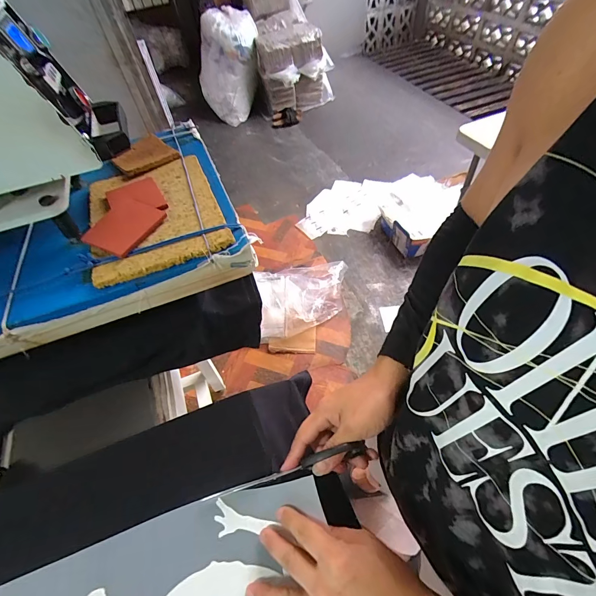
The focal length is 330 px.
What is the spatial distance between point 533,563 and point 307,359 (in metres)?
1.296

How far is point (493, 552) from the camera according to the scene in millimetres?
256

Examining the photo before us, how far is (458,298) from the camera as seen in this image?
241 mm

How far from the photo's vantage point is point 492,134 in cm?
119.2

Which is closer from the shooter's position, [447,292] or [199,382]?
[447,292]

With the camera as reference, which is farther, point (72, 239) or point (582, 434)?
point (72, 239)

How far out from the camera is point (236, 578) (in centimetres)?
32.9

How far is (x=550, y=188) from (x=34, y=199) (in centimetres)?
53.7

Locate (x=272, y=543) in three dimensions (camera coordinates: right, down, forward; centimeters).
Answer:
(-2.5, 23.8, 32.0)

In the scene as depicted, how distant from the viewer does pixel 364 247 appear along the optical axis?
201.7cm

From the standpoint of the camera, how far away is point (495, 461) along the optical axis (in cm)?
23.5

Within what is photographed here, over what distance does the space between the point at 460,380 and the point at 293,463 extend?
212 mm

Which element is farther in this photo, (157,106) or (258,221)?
(258,221)

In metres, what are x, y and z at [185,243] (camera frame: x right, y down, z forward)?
(-0.152, -0.073, 0.445)

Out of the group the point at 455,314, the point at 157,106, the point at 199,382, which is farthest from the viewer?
the point at 157,106

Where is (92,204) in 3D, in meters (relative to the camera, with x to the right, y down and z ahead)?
(-0.325, -0.148, 0.521)

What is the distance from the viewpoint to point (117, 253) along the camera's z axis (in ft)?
1.440

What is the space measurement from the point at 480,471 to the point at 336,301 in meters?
1.441

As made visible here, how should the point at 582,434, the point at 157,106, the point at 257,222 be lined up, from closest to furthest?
the point at 582,434
the point at 157,106
the point at 257,222

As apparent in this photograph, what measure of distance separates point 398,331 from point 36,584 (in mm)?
457

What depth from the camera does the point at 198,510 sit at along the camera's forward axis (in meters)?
0.362

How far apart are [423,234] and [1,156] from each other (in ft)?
5.645

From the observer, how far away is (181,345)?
56.4 centimetres
